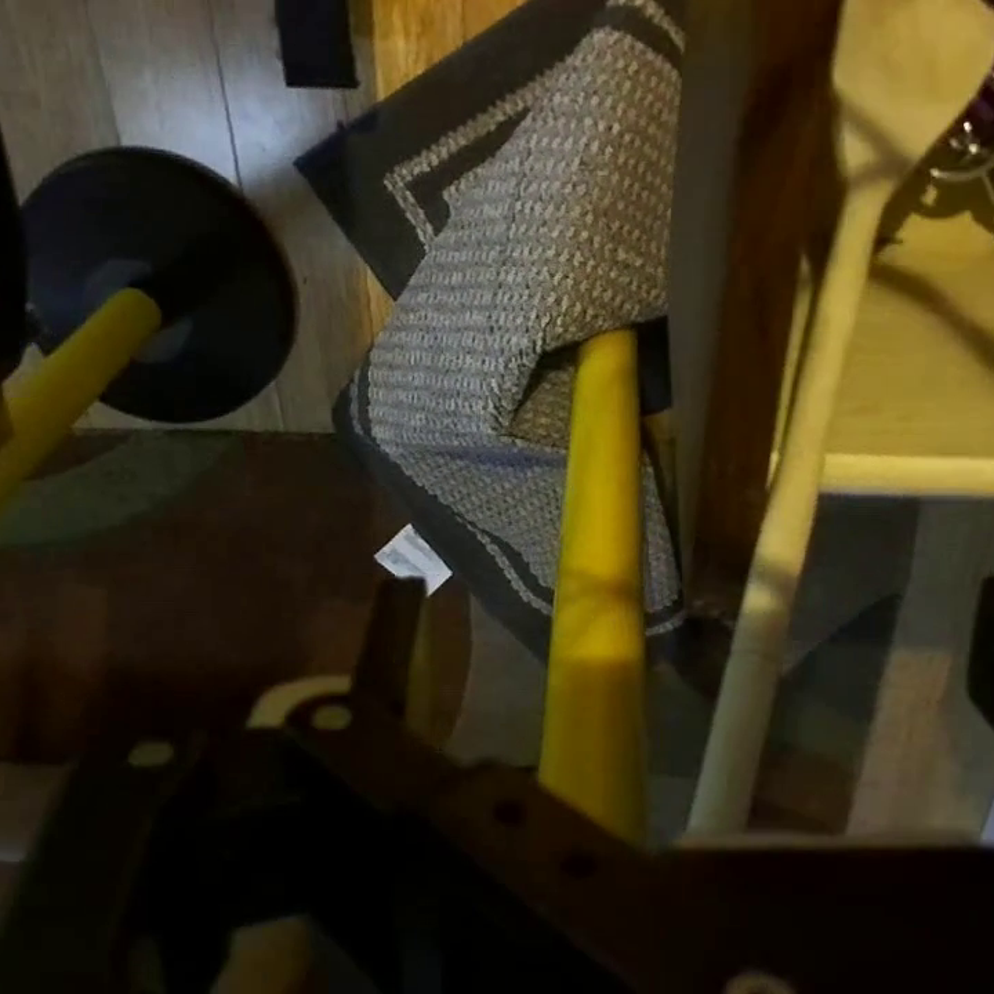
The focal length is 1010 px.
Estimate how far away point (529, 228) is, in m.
1.00
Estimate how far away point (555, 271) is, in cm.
98.5
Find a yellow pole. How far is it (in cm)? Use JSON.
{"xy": [594, 713], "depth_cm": 58.7}
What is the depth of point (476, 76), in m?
1.11
